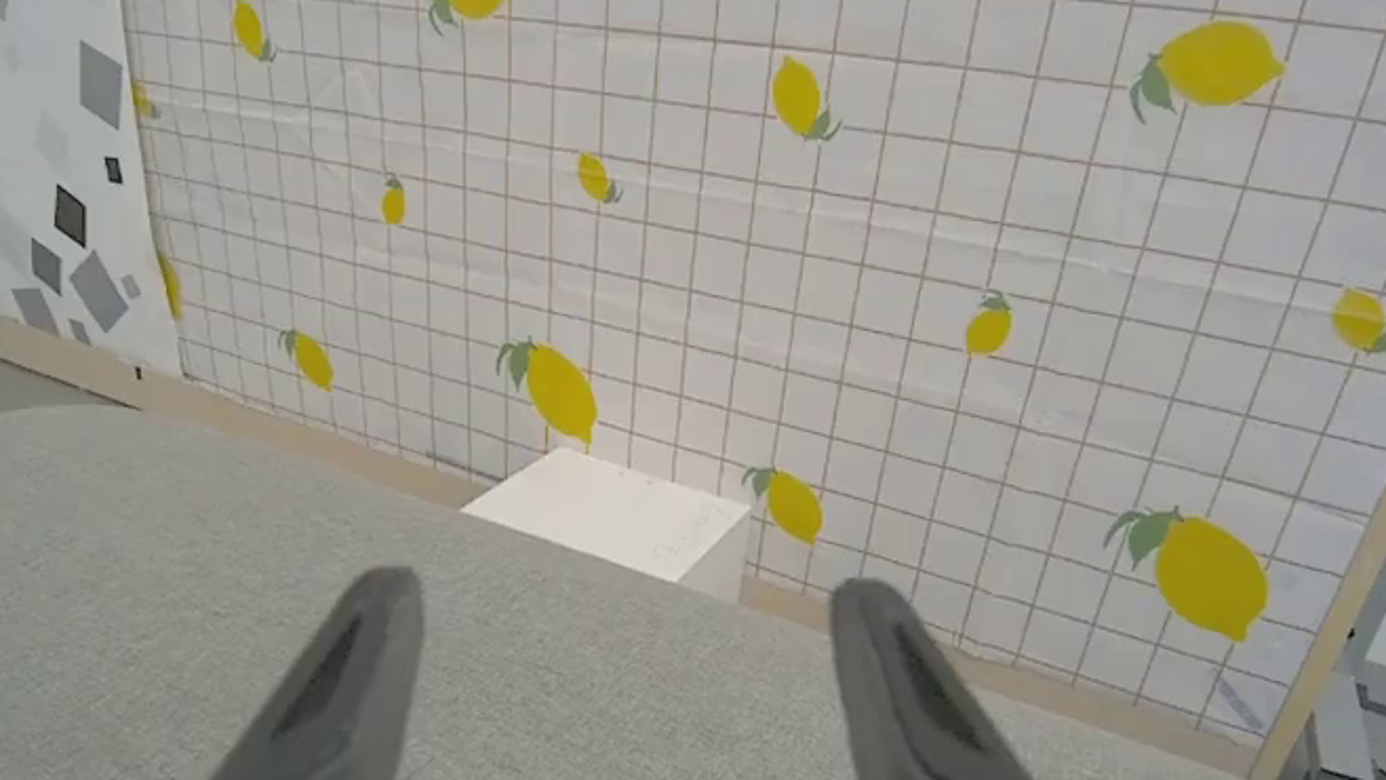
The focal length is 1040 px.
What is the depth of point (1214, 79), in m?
0.675
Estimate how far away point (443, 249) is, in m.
1.066
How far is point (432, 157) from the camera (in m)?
1.029
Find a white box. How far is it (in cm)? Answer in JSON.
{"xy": [582, 502], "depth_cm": 98.5}
